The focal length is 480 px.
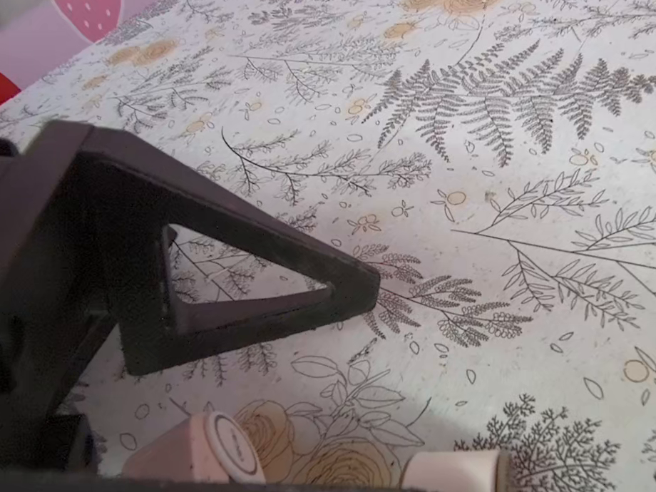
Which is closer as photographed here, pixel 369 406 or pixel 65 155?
pixel 65 155

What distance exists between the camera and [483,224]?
0.636ft

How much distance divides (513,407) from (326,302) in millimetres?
67

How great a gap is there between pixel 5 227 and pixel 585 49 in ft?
0.846

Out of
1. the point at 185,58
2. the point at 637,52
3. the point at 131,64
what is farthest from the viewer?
the point at 131,64

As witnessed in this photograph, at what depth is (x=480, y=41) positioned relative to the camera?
292mm

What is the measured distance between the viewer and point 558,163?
19.9cm

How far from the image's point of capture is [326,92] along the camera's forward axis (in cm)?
32.2

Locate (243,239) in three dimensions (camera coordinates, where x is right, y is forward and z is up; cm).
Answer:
(-2.1, 14.2, 0.1)

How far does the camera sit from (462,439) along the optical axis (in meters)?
0.139

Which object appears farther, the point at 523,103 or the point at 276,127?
the point at 276,127

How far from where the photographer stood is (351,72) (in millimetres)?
327

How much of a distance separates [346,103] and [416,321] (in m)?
0.165

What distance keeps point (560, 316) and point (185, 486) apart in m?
0.127

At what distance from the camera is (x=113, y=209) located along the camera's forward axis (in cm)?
13.8

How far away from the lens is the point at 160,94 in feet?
1.361

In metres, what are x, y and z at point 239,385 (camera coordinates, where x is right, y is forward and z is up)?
(-0.032, 0.195, -0.051)

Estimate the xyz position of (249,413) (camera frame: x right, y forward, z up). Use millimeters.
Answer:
(-27, 183, -58)

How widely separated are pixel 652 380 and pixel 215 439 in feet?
0.433

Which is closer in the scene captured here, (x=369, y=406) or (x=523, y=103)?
(x=369, y=406)

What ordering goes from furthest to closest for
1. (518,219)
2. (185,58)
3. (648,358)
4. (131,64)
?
(131,64) → (185,58) → (518,219) → (648,358)

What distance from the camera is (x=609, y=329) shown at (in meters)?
0.139

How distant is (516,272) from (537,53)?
14.9cm
